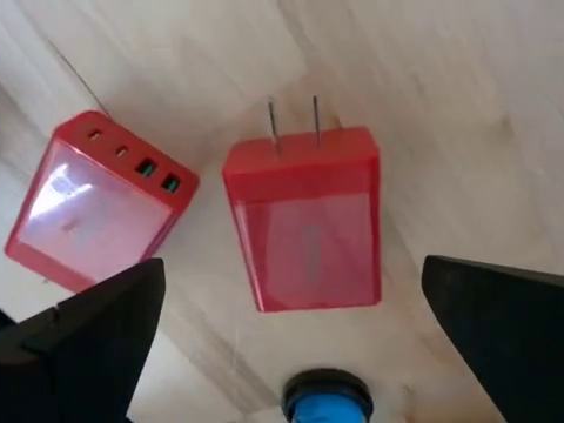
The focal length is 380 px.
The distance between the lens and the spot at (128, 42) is 11.8 centimetres.
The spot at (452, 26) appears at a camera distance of 11.2 centimetres.
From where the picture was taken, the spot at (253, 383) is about 19.9 centimetres away.
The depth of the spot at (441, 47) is 11.5 centimetres.
